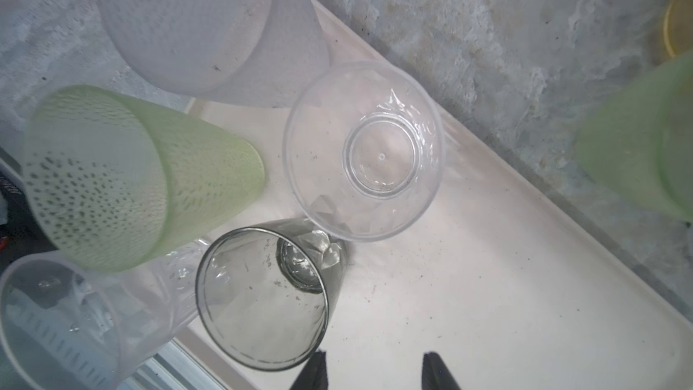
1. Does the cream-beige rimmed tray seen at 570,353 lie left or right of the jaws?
right
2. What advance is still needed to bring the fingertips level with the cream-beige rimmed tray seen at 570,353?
7.0 centimetres
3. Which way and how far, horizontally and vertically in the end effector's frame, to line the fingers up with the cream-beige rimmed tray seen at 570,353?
14.2 centimetres right, then 8.7 centimetres down
